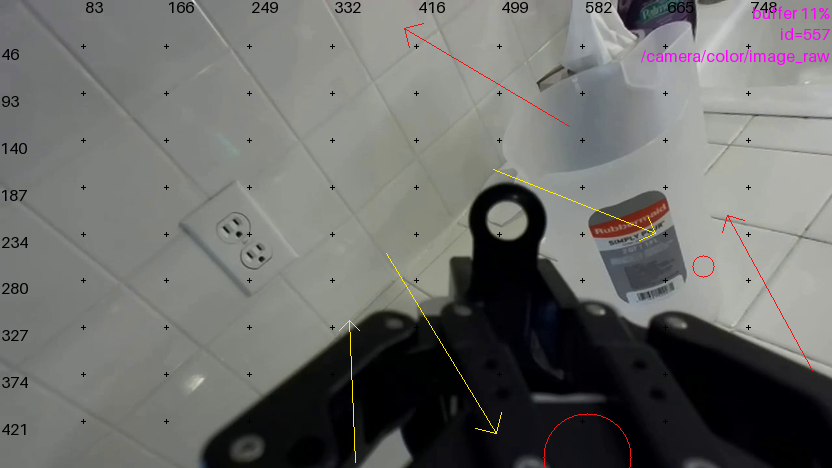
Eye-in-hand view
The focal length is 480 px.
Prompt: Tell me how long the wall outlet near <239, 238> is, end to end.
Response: 4.4 inches

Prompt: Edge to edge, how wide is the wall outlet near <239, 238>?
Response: 2.8 inches

